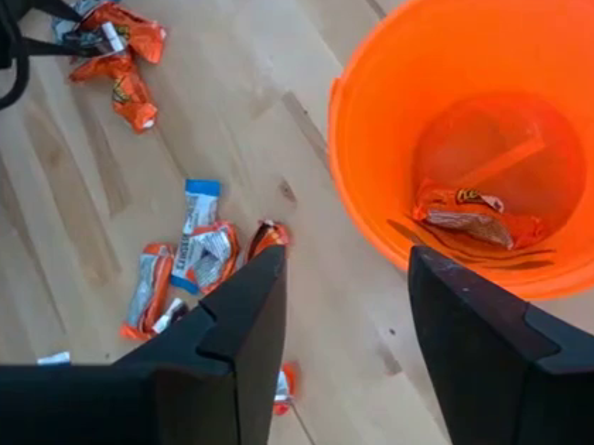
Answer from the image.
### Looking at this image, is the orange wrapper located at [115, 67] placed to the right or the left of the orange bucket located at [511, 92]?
left

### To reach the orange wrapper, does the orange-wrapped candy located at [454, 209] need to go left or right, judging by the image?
left

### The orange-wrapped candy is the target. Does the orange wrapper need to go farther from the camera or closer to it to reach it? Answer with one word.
closer

